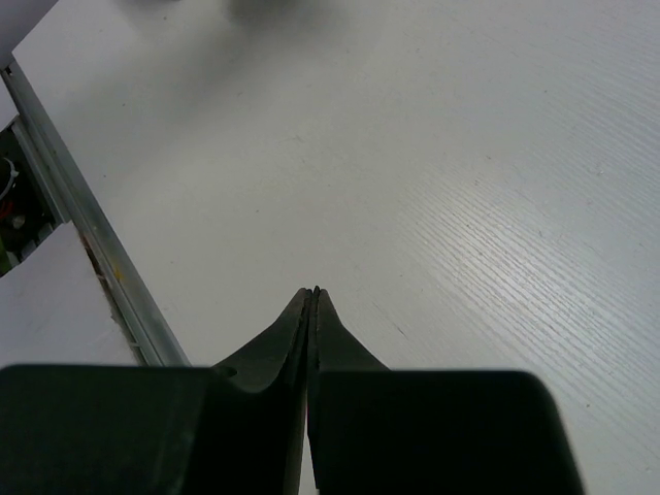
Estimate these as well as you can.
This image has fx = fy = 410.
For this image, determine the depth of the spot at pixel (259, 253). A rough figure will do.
36cm or so.
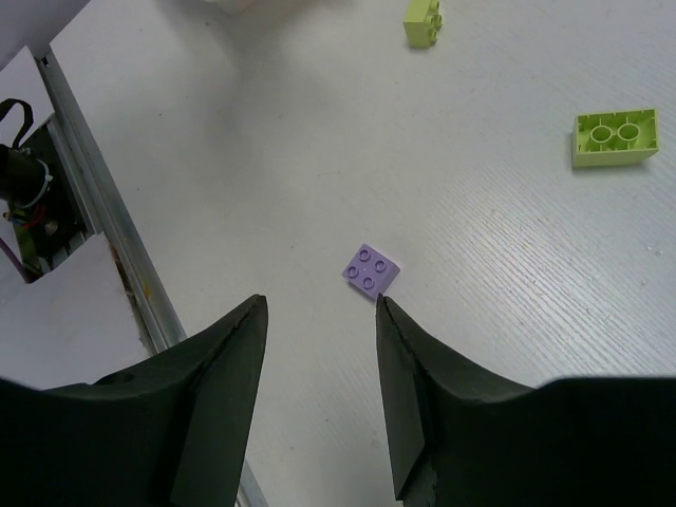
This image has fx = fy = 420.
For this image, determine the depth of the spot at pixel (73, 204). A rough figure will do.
50cm or so.
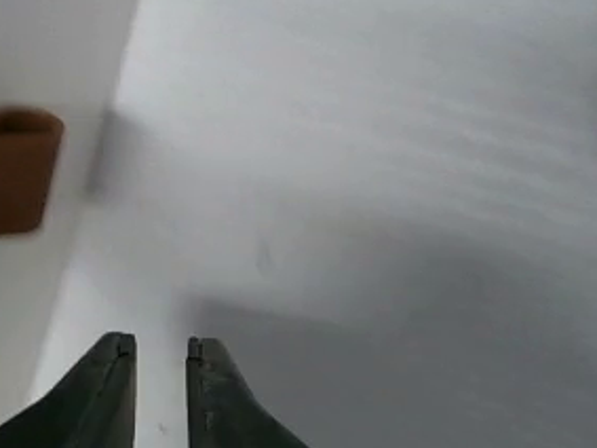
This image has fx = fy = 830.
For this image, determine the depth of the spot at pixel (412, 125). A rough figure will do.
15cm or so.
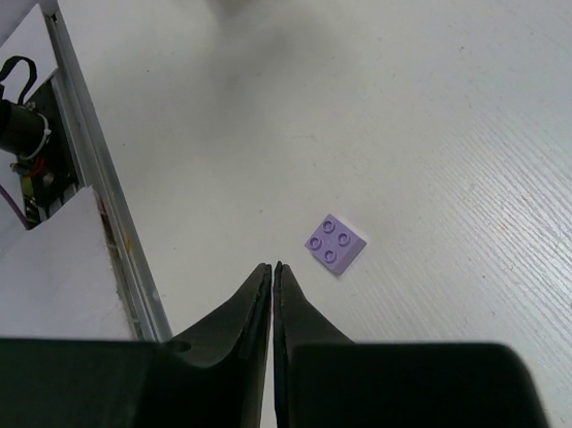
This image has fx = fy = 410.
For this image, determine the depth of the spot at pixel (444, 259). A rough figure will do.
27cm or so.
